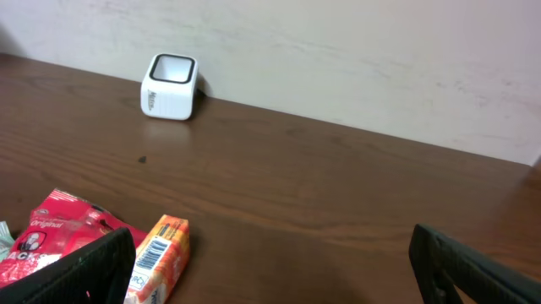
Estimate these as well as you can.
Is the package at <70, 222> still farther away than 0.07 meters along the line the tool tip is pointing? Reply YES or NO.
YES.
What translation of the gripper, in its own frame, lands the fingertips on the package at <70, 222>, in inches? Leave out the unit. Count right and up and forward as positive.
-6.7, -3.2, 4.5
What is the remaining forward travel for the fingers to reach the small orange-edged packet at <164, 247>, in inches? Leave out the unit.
3.6
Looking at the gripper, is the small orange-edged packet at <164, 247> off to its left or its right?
left
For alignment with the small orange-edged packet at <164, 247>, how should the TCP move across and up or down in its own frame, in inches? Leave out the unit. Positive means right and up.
-3.2, -3.4
